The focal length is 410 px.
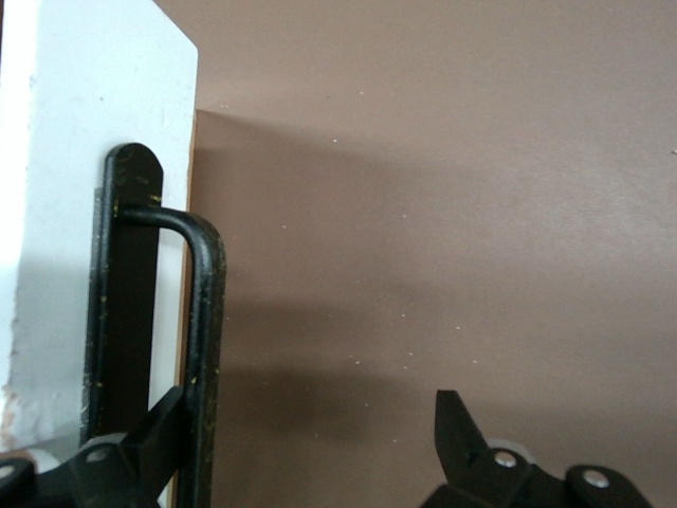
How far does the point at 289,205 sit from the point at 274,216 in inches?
0.51

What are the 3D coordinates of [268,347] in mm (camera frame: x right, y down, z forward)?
(-52, 63, 290)

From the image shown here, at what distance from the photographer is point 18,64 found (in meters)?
0.115

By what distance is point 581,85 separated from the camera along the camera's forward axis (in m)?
0.262

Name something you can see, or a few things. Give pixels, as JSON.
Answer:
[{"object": "black wire handle", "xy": [203, 316]}]

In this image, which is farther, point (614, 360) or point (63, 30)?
point (614, 360)

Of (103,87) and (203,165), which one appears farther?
(203,165)

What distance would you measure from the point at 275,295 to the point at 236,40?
0.610 ft

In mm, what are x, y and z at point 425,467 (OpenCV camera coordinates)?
(56, 140, 274)

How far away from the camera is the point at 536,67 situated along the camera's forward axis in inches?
10.45

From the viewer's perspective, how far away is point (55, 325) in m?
0.124

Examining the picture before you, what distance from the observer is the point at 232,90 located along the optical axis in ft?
0.966

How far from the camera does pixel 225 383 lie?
294mm

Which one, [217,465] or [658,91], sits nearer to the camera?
[658,91]

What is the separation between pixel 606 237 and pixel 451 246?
97mm

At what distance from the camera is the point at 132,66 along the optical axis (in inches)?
5.97

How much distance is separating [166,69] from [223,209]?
0.435 feet

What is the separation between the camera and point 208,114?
0.973 feet
